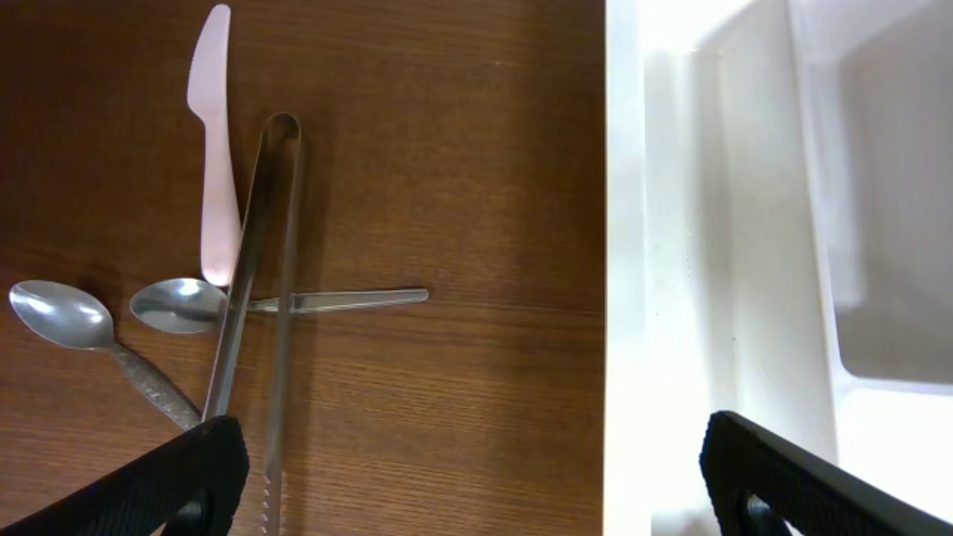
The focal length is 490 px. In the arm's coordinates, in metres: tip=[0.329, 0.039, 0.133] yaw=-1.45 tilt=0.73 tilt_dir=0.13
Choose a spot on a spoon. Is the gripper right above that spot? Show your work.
Spoon: at (64, 314)
Spot straight below the gripper: (477, 419)
Error right in the image ≈ -0.195 m
Error up in the image ≈ 0.045 m
Image right, in the arm's axes = (cos(yaw), sin(yaw)) = (cos(-1.45), sin(-1.45)) = (0.121, -0.993)
Image up, in the arm's axes = (-sin(yaw), cos(yaw)) = (0.993, 0.121)
Move = error right × image right + error up × image up = -0.195 × (0.121, -0.993) + 0.045 × (0.993, 0.121) = (0.021, 0.199) m
New position = tip + move = (0.329, 0.039) + (0.021, 0.199) = (0.350, 0.238) m
Distance to move = √(0.021² + 0.199²) = 0.200 m
Lined up (within 0.02 m)? 0.200 ≥ 0.02, so no
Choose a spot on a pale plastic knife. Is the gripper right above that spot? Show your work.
Pale plastic knife: at (206, 73)
Spot straight below the gripper: (477, 419)
Error right in the image ≈ -0.158 m
Error up in the image ≈ 0.188 m
Image right, in the arm's axes = (cos(yaw), sin(yaw)) = (cos(-1.45), sin(-1.45)) = (0.121, -0.993)
Image up, in the arm's axes = (-sin(yaw), cos(yaw)) = (0.993, 0.121)
Move = error right × image right + error up × image up = -0.158 × (0.121, -0.993) + 0.188 × (0.993, 0.121) = (0.168, 0.180) m
New position = tip + move = (0.329, 0.039) + (0.168, 0.180) = (0.497, 0.219) m
Distance to move = √(0.168² + 0.180²) = 0.246 m
Lined up (within 0.02 m)? 0.246 ≥ 0.02, so no
